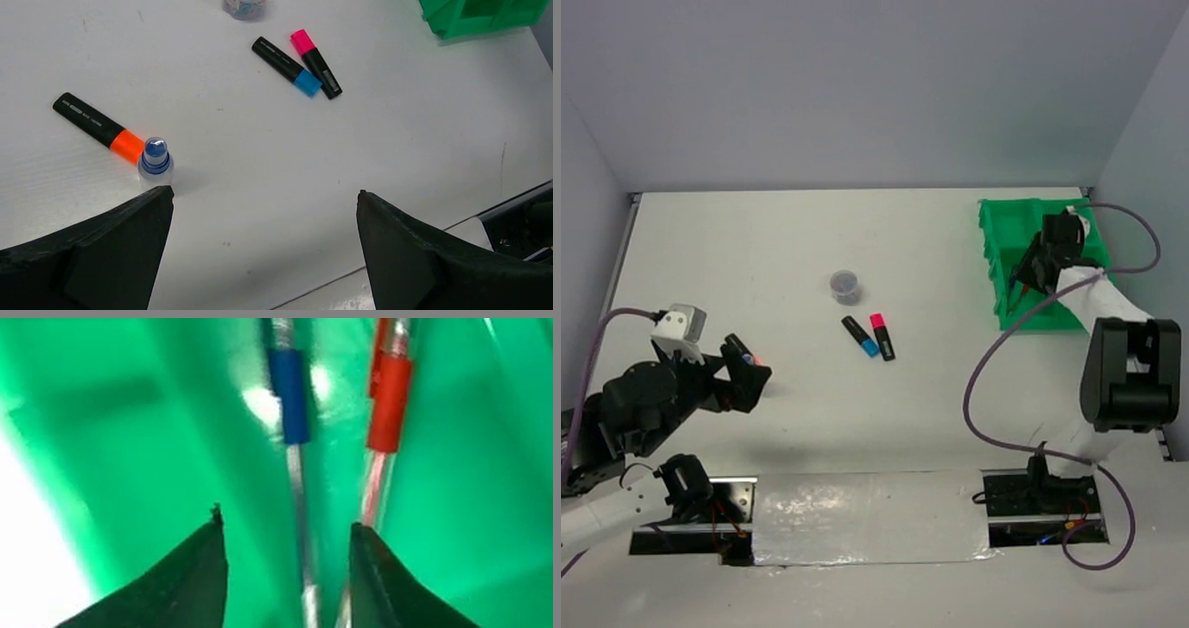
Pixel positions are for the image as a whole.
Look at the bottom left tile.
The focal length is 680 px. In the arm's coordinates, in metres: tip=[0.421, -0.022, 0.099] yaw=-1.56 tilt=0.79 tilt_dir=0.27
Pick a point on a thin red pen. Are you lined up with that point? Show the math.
Thin red pen: at (388, 382)
Where the gripper would land if it went straight down: (355, 488)
Offset right in the picture ≈ 0.012 m
Offset up in the picture ≈ 0.035 m
Picture right, in the arm's axes = (cos(yaw), sin(yaw)) = (cos(-1.56), sin(-1.56)) = (0.011, -1.000)
Picture up, in the arm's axes = (-sin(yaw), cos(yaw)) = (1.000, 0.011)
Move = offset right × picture right + offset up × picture up = 0.012 × (0.011, -1.000) + 0.035 × (1.000, 0.011) = (0.035, -0.012) m
Target = tip + move = (0.421, -0.022) + (0.035, -0.012) = (0.456, -0.034) m
Distance to move = √(0.035² + (-0.012)²) = 0.037 m
Lined up (within 0.02 m)? 0.037 ≥ 0.02, so no
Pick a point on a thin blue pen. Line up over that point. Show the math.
Thin blue pen: at (292, 390)
Where the gripper would land if it went straight down: (355, 488)
Offset right in the picture ≈ -0.019 m
Offset up in the picture ≈ 0.032 m
Picture right, in the arm's axes = (cos(yaw), sin(yaw)) = (cos(-1.56), sin(-1.56)) = (0.011, -1.000)
Picture up, in the arm's axes = (-sin(yaw), cos(yaw)) = (1.000, 0.011)
Move = offset right × picture right + offset up × picture up = -0.019 × (0.011, -1.000) + 0.032 × (1.000, 0.011) = (0.032, 0.019) m
Target = tip + move = (0.421, -0.022) + (0.032, 0.019) = (0.453, -0.003) m
Distance to move = √(0.032² + 0.019²) = 0.037 m
Lined up before moving (within 0.02 m)? 0.037 ≥ 0.02, so no
